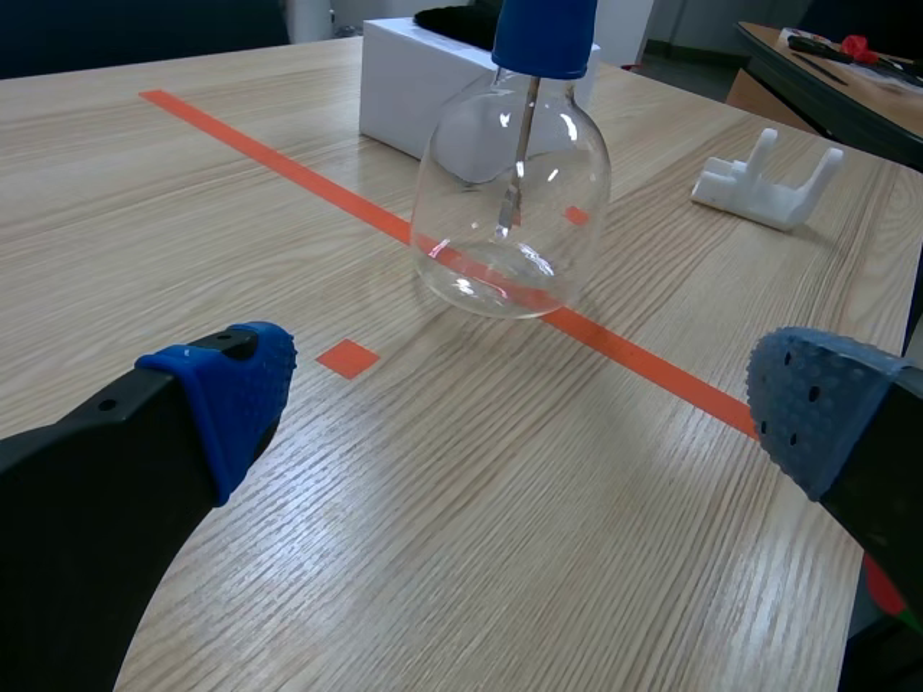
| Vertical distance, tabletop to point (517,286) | 32 millimetres |
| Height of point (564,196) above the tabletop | 72 millimetres |
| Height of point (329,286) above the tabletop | 0 millimetres |
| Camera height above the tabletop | 171 millimetres |
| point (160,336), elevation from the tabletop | 0 millimetres |
